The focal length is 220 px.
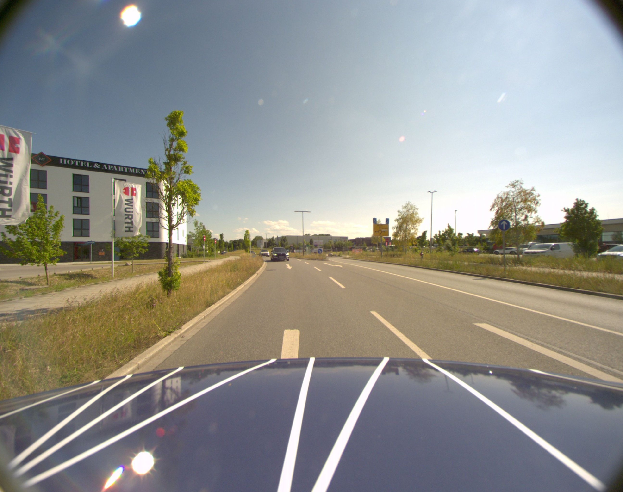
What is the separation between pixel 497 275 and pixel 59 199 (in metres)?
48.6

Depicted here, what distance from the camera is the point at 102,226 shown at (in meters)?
32.2

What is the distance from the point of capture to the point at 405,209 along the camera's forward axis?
32429 millimetres

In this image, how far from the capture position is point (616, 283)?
7.92m

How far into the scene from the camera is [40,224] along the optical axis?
11.0 meters

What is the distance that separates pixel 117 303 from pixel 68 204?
38640 millimetres

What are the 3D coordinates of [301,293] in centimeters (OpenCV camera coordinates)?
(-41, 161, 787)

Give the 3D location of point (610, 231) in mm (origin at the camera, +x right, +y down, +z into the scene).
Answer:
(57307, -3271, 42070)

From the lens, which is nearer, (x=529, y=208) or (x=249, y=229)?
(x=529, y=208)

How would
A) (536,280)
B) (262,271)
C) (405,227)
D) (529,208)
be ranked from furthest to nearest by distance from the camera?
(405,227), (529,208), (262,271), (536,280)

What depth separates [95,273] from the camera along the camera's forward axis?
59.5 feet

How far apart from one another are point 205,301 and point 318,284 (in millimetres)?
4896

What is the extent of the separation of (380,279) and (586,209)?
795 inches

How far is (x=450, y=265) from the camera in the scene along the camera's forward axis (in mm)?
13325

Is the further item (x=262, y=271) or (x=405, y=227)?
(x=405, y=227)

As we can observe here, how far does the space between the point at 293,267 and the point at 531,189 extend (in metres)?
19.5

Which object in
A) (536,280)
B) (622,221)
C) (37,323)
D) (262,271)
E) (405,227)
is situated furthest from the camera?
(622,221)

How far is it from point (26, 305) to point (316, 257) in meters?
22.5

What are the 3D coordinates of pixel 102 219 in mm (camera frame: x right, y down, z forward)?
(-30923, -4228, 32170)

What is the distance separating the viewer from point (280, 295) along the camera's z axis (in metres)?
7.65

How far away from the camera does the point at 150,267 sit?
70.3 feet

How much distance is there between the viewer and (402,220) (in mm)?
31328
